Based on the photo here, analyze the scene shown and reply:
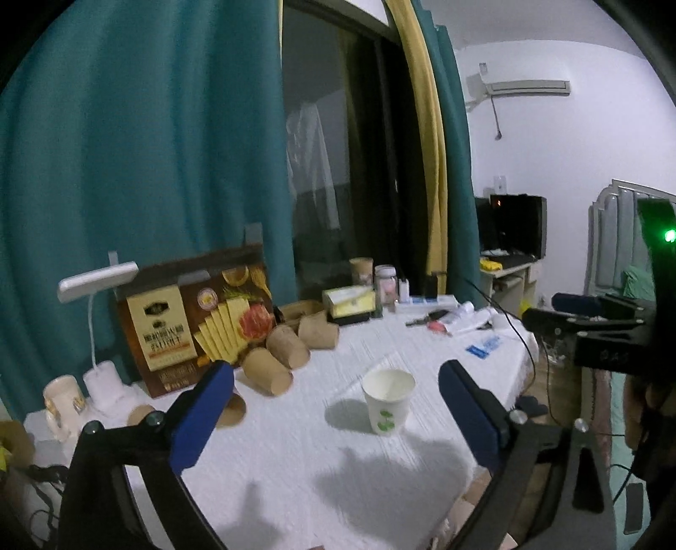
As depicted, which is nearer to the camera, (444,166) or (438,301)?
(438,301)

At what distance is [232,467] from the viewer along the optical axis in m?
0.283

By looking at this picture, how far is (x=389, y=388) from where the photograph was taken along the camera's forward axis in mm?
363

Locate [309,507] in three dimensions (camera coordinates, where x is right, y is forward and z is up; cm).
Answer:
(-3.0, 22.7, -25.8)

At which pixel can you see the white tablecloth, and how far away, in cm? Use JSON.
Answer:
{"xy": [304, 457], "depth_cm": 30.9}

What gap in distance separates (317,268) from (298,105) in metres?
1.140

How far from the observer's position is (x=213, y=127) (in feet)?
1.638

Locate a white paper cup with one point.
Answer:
(388, 400)

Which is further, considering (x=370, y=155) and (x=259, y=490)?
(x=370, y=155)

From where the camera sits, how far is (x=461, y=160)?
102.8 centimetres

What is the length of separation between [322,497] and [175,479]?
281 mm

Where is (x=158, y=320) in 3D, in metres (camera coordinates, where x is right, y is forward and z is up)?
(-0.341, 0.415, -0.061)

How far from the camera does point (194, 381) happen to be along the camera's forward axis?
1.565ft

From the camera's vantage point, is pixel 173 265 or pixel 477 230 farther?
pixel 477 230

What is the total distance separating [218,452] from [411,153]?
1.381 m

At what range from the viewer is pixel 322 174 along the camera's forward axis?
1.526 metres

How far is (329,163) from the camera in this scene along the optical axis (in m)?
1.489

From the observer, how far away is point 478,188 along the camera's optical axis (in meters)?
1.900

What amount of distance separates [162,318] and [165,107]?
0.484m
